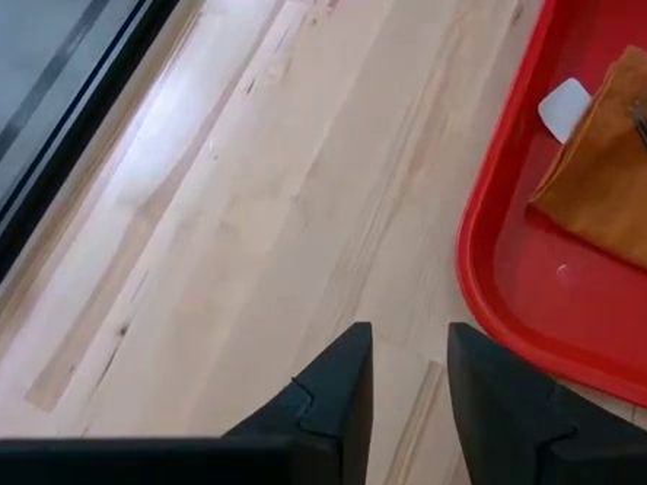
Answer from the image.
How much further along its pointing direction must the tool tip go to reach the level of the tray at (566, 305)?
about 14.6cm
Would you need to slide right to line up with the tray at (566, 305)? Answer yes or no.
yes
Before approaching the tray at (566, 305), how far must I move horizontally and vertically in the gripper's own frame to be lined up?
right by 9.8cm and down by 5.6cm
